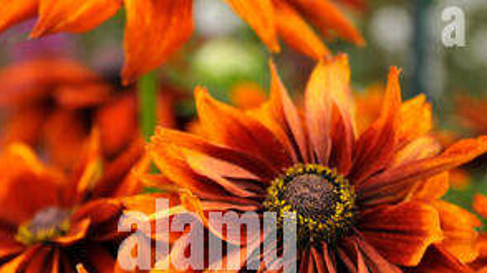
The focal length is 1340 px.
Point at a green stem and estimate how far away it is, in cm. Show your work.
Pixel: (148, 103)
Opposite edges: (148, 139), (149, 71)
Span in the image = sqrt((149 - 148)^2 + (139 - 71)^2) = 68 px
Real span ≈ 2.1 cm
Depth = focal length * real span / span in the image = 1340 * 2.1 / 68 = 41.4 cm
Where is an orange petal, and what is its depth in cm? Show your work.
Pixel: (401, 230)
Opposite edges: (358, 227), (441, 230)
Span in the image = sqrt((441 - 358)^2 + (230 - 227)^2) = 83 px
Real span ≈ 2.1 cm
Depth = focal length * real span / span in the image = 1340 * 2.1 / 83 = 33.9 cm
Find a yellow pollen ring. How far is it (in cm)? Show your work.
Pixel: (323, 219)
Opposite edges: (270, 186), (353, 220)
Span in the image = sqrt((353 - 270)^2 + (220 - 186)^2) = 90 px
Real span ≈ 2.3 cm
Depth = focal length * real span / span in the image = 1340 * 2.3 / 90 = 34.2 cm
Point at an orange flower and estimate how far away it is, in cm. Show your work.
Pixel: (337, 230)
Opposite edges: (128, 204), (472, 250)
Span in the image = sqrt((472 - 128)^2 + (250 - 204)^2) = 347 px
Real span ≈ 8.7 cm
Depth = focal length * real span / span in the image = 1340 * 8.7 / 347 = 33.6 cm
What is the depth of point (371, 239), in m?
0.341
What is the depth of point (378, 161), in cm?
34.6
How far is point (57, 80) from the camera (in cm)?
54.3
